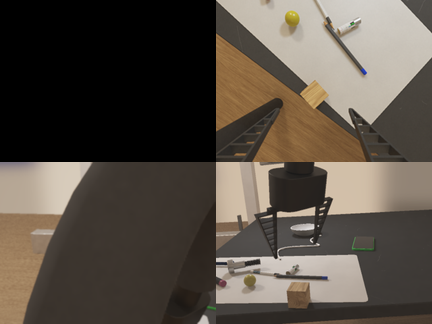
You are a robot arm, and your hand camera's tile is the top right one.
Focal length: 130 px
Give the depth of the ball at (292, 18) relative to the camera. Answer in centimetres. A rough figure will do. 23 centimetres, roughly.
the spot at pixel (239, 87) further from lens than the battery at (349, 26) Yes
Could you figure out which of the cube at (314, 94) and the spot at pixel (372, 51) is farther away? The spot at pixel (372, 51) is more distant.
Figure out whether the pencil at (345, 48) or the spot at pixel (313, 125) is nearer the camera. The pencil at (345, 48) sits closer.
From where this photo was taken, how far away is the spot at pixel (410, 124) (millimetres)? About 292 millimetres.
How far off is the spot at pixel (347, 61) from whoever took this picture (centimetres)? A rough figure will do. That's 27 centimetres.
